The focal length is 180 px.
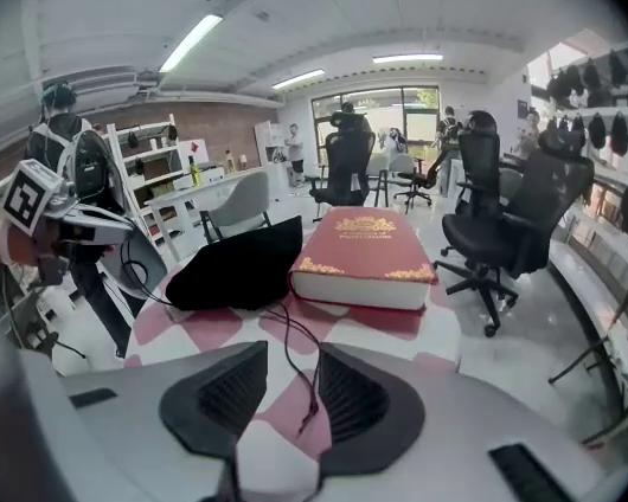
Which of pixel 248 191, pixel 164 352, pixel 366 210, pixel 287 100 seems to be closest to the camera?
pixel 164 352

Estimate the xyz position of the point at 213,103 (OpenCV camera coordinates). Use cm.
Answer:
(-216.9, -340.5, 300.1)

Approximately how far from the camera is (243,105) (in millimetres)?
3691

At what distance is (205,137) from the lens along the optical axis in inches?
121.94

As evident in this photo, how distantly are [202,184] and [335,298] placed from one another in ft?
4.113

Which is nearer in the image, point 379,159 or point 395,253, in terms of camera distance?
point 395,253

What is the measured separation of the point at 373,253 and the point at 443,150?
301.1 cm

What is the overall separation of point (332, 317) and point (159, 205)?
1.405 meters

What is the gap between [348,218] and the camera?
363 millimetres

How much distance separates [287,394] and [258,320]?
9.8 cm

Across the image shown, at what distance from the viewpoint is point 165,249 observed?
2.138m

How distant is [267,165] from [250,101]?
1717 mm

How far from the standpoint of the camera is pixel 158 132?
6.730 feet

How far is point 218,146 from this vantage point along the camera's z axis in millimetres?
3429

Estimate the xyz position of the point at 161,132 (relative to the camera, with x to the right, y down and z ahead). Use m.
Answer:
(-2.613, -2.160, 2.143)

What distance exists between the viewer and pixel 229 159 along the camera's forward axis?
1228 millimetres

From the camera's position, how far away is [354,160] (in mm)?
1483

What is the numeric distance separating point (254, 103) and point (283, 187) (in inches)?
93.78

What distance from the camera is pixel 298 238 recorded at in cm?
37.6

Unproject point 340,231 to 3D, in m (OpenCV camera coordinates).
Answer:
(0.046, -0.034, 0.309)

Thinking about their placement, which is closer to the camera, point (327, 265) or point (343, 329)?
point (343, 329)

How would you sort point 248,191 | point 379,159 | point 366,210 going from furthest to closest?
1. point 379,159
2. point 248,191
3. point 366,210

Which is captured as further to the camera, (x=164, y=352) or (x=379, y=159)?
(x=379, y=159)
